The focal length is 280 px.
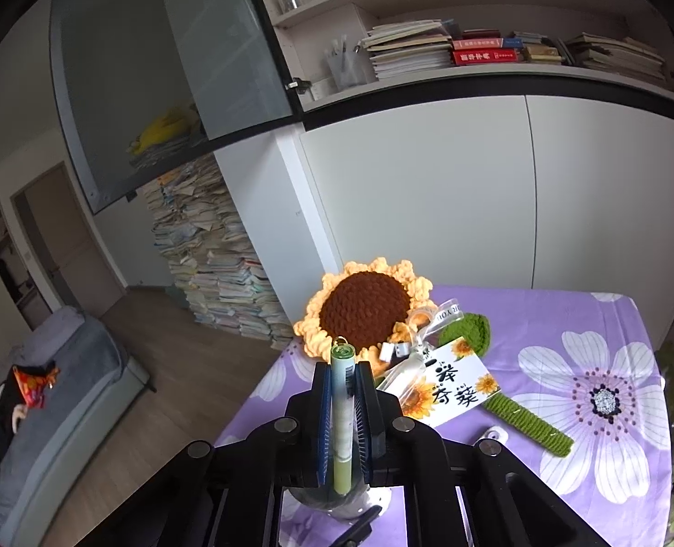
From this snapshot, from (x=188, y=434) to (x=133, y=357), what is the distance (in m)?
0.529

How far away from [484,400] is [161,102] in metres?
0.634

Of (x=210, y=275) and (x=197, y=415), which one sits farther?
(x=210, y=275)

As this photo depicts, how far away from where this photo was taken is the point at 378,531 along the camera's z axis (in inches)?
7.16

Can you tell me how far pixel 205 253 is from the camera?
1.185 meters

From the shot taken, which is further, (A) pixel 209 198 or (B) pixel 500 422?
(A) pixel 209 198

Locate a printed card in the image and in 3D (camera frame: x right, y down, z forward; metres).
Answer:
(454, 391), at (0.127, 0.125, 0.267)

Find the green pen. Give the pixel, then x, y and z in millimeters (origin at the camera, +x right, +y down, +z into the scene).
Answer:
[344, 414], at (3, 62, 114)

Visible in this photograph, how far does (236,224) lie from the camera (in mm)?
950

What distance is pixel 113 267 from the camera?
2.890m

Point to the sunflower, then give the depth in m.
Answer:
(364,306), 0.368 m

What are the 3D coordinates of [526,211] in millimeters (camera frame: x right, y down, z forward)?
(404, -141, 501)

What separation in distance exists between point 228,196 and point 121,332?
2.069 m

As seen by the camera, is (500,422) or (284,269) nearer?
(500,422)

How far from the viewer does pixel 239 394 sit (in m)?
1.072

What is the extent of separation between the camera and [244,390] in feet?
3.570

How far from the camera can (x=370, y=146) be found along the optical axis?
0.584 metres

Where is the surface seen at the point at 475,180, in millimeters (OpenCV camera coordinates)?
(286, -199, 522)

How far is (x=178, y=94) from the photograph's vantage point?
37.6 cm

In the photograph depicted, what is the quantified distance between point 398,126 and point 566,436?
595mm
